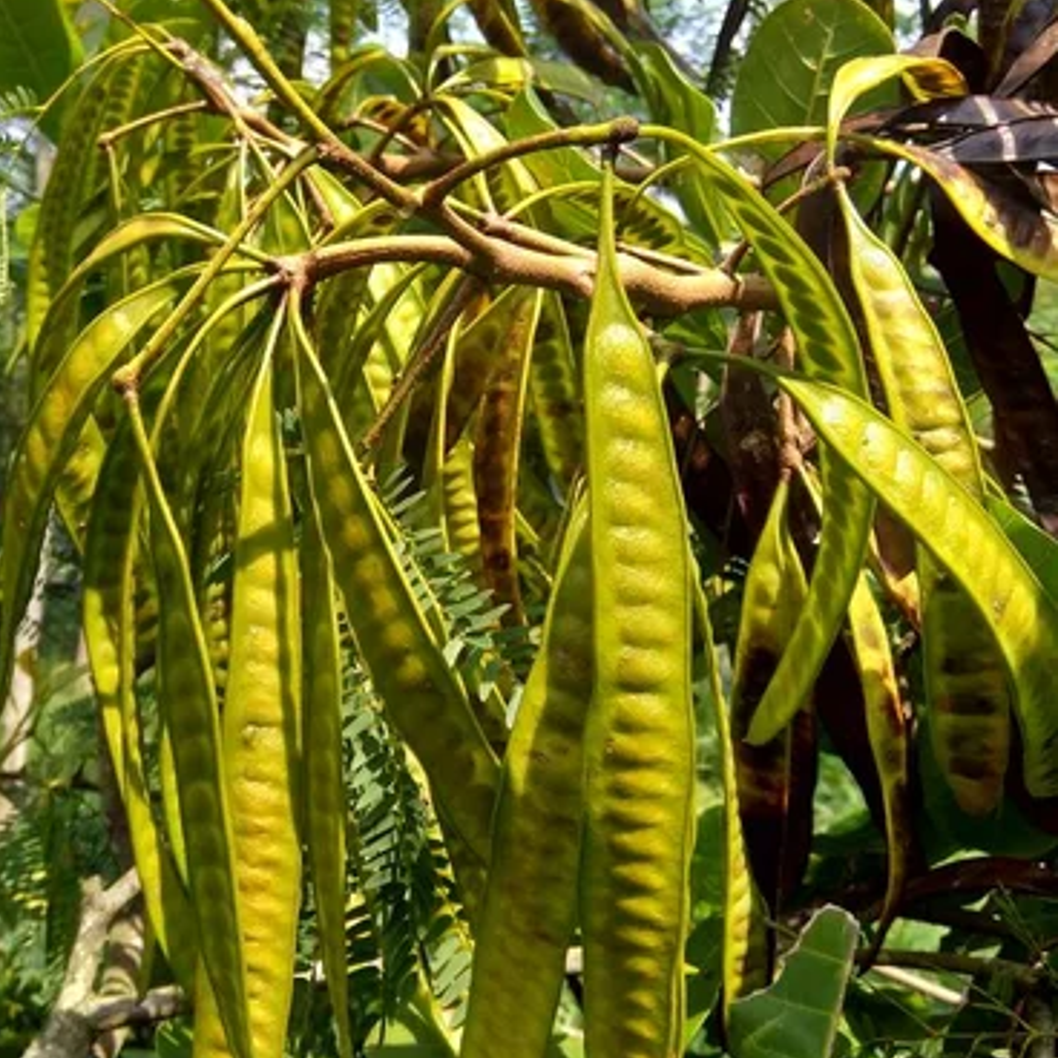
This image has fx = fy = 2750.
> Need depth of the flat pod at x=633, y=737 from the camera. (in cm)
Approx. 40.2 centimetres.
